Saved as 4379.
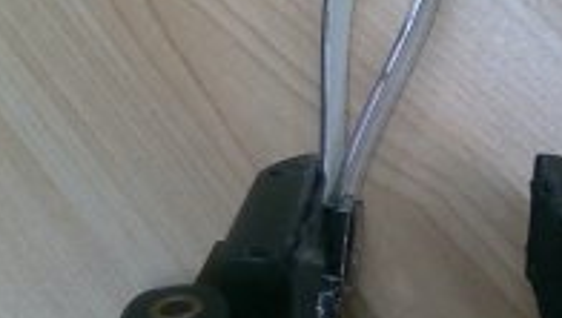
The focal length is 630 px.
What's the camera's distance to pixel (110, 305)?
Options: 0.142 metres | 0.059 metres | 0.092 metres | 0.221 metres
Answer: 0.142 metres
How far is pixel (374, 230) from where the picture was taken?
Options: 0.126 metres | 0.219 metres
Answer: 0.126 metres
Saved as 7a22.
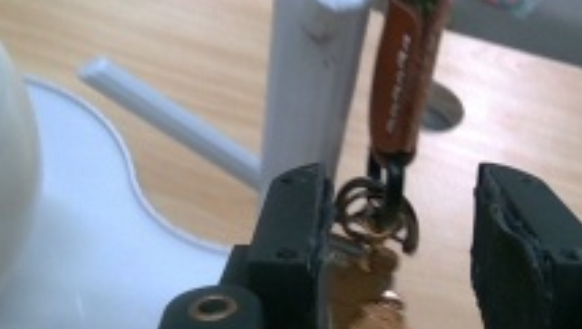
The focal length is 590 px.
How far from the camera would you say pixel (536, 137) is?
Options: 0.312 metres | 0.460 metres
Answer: 0.312 metres
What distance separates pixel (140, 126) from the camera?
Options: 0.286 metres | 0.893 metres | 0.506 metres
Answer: 0.286 metres
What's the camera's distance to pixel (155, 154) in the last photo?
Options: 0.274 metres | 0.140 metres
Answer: 0.274 metres
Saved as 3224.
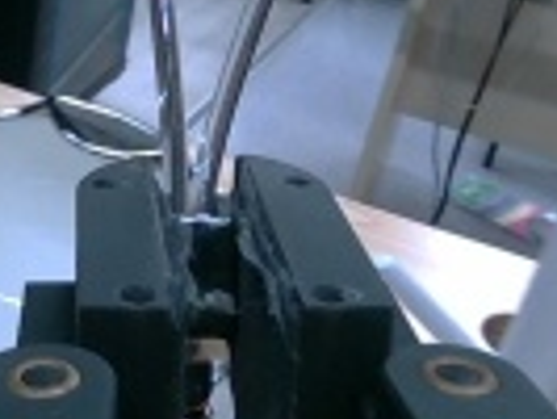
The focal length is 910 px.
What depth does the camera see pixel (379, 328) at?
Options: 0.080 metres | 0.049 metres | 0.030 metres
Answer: 0.080 metres
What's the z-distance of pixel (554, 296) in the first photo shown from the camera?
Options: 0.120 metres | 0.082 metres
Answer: 0.082 metres
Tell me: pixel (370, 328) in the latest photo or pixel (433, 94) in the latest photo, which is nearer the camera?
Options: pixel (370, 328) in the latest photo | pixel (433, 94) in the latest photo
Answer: pixel (370, 328) in the latest photo
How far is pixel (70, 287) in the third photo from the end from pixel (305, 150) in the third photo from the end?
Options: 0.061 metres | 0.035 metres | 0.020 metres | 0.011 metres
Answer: 0.061 metres
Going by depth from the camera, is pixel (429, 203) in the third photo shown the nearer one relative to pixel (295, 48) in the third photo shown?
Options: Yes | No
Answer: Yes
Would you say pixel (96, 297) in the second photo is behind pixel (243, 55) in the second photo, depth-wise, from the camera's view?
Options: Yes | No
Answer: No
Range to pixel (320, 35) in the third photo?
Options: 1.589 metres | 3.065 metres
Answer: 3.065 metres
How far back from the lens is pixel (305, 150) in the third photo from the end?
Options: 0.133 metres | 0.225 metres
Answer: 0.133 metres
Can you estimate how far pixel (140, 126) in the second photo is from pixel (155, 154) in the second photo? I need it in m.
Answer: 0.021 metres
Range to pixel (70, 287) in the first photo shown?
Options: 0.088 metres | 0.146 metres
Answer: 0.146 metres
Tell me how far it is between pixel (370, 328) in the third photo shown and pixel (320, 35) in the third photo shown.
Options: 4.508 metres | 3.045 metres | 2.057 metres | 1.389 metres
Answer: 3.045 metres
